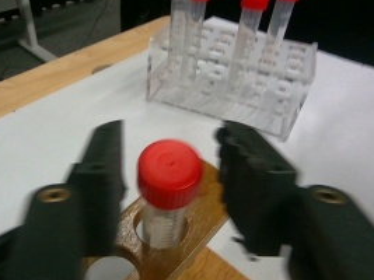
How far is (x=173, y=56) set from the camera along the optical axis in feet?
1.000

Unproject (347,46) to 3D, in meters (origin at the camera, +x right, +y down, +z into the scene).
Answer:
(0.455, -0.267, 0.933)

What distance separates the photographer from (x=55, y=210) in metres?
0.060

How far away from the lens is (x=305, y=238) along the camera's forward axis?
0.216 ft

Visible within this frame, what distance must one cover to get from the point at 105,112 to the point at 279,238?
0.272m

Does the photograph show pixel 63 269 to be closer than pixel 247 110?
Yes

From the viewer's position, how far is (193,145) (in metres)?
0.299

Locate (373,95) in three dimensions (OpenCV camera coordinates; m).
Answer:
(0.229, -0.055, 0.411)

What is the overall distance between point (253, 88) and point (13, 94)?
0.284 metres

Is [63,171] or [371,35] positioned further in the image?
[371,35]

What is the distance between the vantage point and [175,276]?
11.5cm

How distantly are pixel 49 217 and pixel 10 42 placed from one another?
2001 millimetres

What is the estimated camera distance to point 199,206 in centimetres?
14.1

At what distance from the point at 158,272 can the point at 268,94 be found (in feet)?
0.737

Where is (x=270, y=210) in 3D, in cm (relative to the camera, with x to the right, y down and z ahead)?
(1.9, 1.7, 7.5)

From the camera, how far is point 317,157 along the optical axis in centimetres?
31.0

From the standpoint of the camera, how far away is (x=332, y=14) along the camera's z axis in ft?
3.049

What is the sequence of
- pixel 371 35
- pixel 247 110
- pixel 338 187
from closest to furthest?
pixel 338 187 → pixel 247 110 → pixel 371 35

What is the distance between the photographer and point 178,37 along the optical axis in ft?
1.022

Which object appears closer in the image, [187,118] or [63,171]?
[63,171]

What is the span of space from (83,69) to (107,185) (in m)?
0.385

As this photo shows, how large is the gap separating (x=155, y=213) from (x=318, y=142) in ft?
0.911

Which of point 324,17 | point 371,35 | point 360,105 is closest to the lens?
point 360,105
